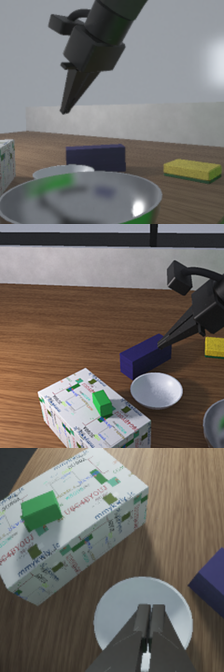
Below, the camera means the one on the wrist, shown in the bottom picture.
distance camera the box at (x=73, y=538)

The box at (x=73, y=538) sits about 23.4 cm away.

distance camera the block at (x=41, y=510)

The block at (x=41, y=510) sits about 22.0 cm away.

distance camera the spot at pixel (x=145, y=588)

The spot at pixel (x=145, y=588) sits about 27.5 cm away.

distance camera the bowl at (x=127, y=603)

The bowl at (x=127, y=603) sits about 28.0 cm away.

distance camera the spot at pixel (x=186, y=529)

The spot at pixel (x=186, y=529) sits about 32.0 cm away.

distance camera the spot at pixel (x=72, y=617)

The spot at pixel (x=72, y=617) sits about 28.6 cm away.

